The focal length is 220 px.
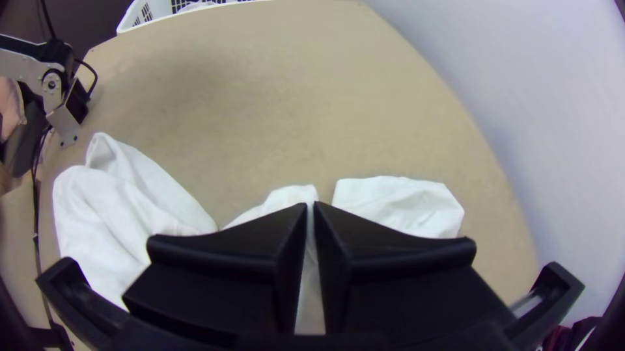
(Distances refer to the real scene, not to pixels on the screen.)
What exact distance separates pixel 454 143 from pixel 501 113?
0.527ft

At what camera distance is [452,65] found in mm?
400

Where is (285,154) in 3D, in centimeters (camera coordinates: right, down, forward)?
(-3.0, 0.6, 24.2)

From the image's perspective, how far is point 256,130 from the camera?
252mm

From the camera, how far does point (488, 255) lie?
8.23 inches

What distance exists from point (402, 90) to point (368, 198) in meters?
0.215

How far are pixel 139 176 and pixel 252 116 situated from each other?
0.151 metres

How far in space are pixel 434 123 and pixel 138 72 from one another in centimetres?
49.1

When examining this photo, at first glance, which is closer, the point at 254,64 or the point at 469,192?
the point at 469,192

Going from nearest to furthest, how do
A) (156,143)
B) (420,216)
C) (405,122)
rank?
(420,216), (156,143), (405,122)

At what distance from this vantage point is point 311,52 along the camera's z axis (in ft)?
1.141

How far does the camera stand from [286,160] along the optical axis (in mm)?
238

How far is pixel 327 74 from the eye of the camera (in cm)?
32.3

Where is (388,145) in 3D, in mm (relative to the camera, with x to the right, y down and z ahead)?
(95, -4, 272)

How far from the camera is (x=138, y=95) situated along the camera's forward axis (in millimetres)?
250

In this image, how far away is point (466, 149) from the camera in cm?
29.8

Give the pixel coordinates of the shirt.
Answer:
(117, 208)

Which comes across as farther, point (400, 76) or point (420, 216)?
point (400, 76)
